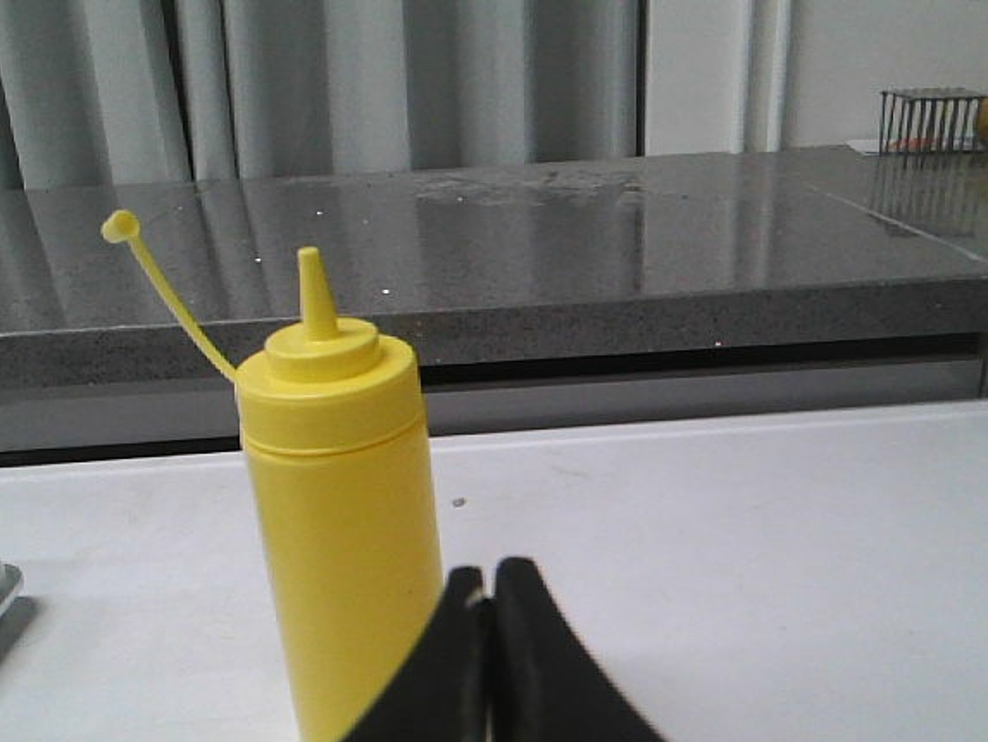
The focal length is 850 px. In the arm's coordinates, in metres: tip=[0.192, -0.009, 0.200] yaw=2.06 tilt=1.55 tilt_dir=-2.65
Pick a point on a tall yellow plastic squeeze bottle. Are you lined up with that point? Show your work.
Tall yellow plastic squeeze bottle: pixel (333, 421)
Where the gripper would land, going straight down: below the picture
Error right in the picture ≈ -0.056 m
Error up in the picture ≈ 0.149 m
Picture right, in the arm's axes = (cos(yaw), sin(yaw)) = (cos(2.06), sin(2.06)) = (-0.470, 0.883)
Picture up, in the arm's axes = (-sin(yaw), cos(yaw)) = (-0.883, -0.470)
Move = error right * picture right + error up * picture up = -0.056 * (-0.470, 0.883) + 0.149 * (-0.883, -0.470) = (-0.105, -0.119) m
Target = tip + move = (0.192, -0.009) + (-0.105, -0.119) = (0.087, -0.128) m
Distance to move = sqrt((-0.105)^2 + (-0.119)^2) = 0.159 m
Lined up (within 0.02 m)? 0.159 >= 0.02, so no
